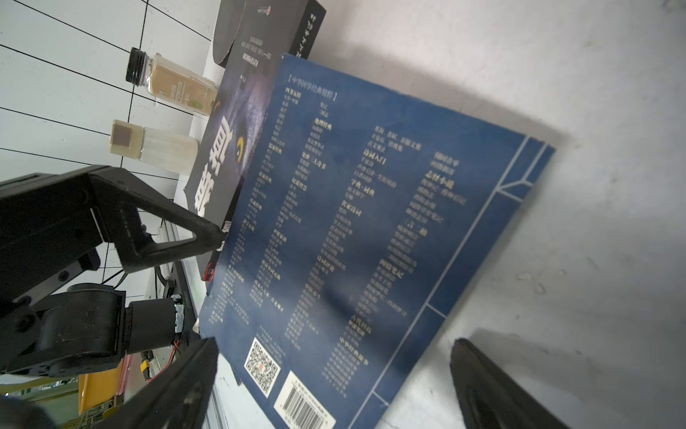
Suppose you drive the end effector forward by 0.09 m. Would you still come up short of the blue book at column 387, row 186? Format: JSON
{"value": false}
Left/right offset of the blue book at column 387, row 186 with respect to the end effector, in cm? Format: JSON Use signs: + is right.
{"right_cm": 2}
